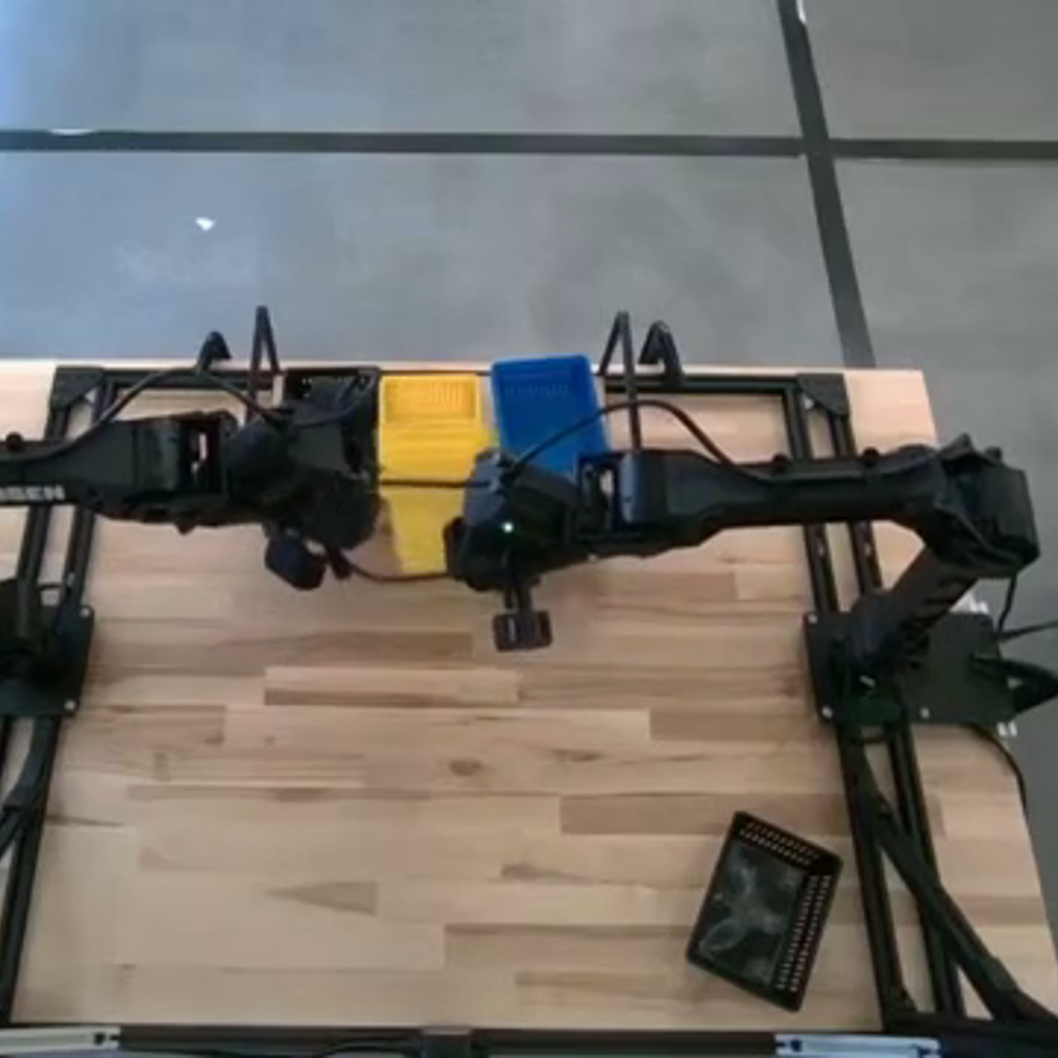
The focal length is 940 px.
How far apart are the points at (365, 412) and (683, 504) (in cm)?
28.0
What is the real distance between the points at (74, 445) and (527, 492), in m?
0.339
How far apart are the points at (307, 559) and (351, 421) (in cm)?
13.3
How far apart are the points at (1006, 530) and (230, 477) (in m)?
0.564
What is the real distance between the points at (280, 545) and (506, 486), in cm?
24.7
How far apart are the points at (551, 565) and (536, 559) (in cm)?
1.7
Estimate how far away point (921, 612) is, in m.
0.825
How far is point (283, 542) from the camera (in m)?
0.855
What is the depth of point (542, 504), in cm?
71.6
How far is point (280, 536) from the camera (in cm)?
85.9
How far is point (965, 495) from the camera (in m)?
0.691
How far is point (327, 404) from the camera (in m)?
0.813
